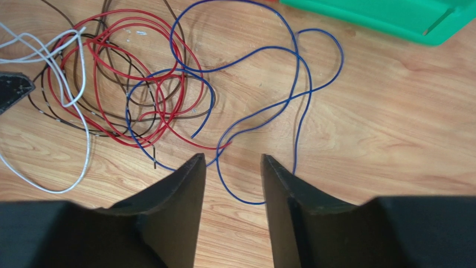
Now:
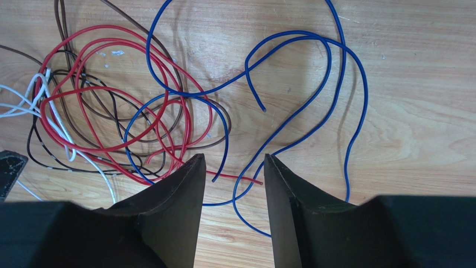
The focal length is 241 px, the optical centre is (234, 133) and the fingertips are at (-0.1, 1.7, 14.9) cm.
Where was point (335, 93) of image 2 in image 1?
[290, 92]
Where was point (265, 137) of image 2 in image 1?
[237, 118]
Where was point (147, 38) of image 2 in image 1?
[173, 23]
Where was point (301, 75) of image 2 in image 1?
[270, 76]
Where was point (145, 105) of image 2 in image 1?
[150, 75]
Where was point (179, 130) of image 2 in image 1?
[171, 102]
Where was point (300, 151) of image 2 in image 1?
[261, 134]
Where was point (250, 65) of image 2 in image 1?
[237, 62]
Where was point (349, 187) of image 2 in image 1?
[293, 170]
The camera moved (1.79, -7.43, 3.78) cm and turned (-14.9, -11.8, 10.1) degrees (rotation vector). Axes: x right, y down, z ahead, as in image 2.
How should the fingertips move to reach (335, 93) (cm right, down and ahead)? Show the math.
Match in image 1: (290, 92)
Lens distortion: small
Without the rotation = (290, 92) rotated by (14.9, 11.8, -10.1) degrees = (338, 1)
Parallax in y = 1 - 93 = -92 px
Pixels from centre = 1 - 133 = -132 px
Depth = (focal length × move down - pixels from centre × move ahead) / parallax = (241 × (-7.43) - (-132) × 3.78) / (-92) = (-1790.63 - (-498.96)) / (-92) = -1291.67 / (-92) = 14.0 cm
Right of the camera = (x - centre x) × depth / focal length = (335 - 234) × 14.0 / 241 = 5.9 cm
Down from the camera = (y - centre y) × depth / focal length = (93 - 133) × 14.0 / 241 = -2.3 cm
From the fingertips = (right, down, depth) - fingertips = (5.9, -2.3, 14.0) - (-0.1, 1.7, 14.9) = (6.0, -4.0, -0.9) cm
Between the fingers? no
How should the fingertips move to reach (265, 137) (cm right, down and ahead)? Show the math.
Match in image 1: (237, 118)
Lens distortion: small
Without the rotation = (237, 118) rotated by (14.9, 11.8, -10.1) degrees = (280, 47)
Parallax in y = 47 - 137 = -90 px
Pixels from centre = 47 - 133 = -86 px
Depth = (focal length × move down - pixels from centre × move ahead) / parallax = (241 × (-7.43) - (-86) × 3.78) / (-90) = (-1790.63 - (-325.08)) / (-90) = -1465.55 / (-90) = 16.3 cm
Right of the camera = (x - centre x) × depth / focal length = (265 - 234) × 16.3 / 241 = 2.1 cm
Down from the camera = (y - centre y) × depth / focal length = (137 - 133) × 16.3 / 241 = 0.3 cm
From the fingertips = (right, down, depth) - fingertips = (2.1, 0.3, 16.3) - (-0.1, 1.7, 14.9) = (2.2, -1.4, 1.4) cm
Between the fingers? no
